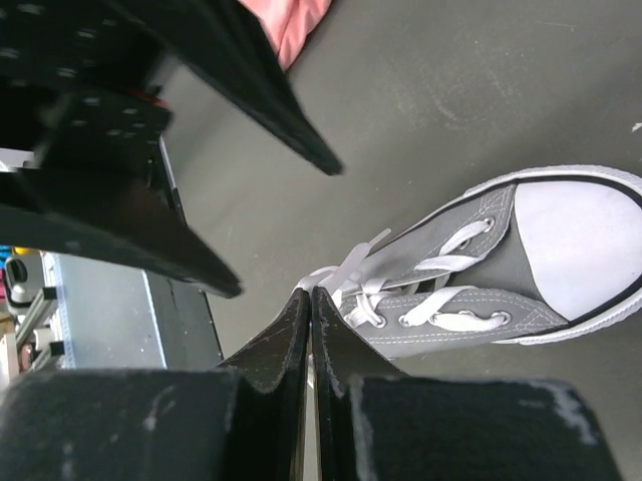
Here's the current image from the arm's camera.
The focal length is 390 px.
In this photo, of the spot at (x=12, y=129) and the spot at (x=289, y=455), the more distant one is the spot at (x=12, y=129).
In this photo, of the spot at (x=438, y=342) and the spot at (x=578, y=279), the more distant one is the spot at (x=438, y=342).
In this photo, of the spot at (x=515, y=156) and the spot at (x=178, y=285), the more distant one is the spot at (x=178, y=285).
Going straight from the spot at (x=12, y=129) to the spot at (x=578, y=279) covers 23.6 centimetres.
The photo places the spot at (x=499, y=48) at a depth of 24.1 centimetres.
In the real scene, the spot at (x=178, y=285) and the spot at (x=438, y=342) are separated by 36.7 centimetres, point to point.
